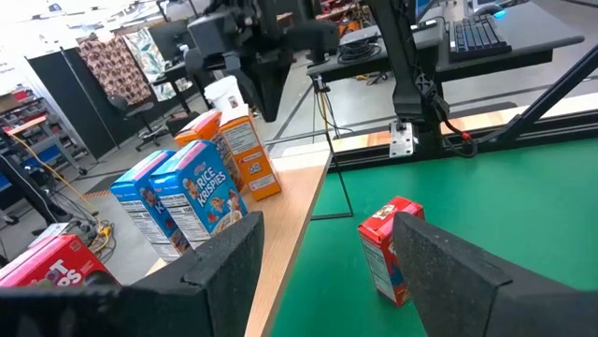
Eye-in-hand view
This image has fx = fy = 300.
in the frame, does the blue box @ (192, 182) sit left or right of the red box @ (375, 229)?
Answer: left
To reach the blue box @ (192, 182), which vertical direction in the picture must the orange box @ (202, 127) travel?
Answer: down
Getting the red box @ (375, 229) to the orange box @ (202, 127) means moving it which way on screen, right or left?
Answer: left
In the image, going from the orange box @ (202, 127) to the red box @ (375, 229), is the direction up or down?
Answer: down
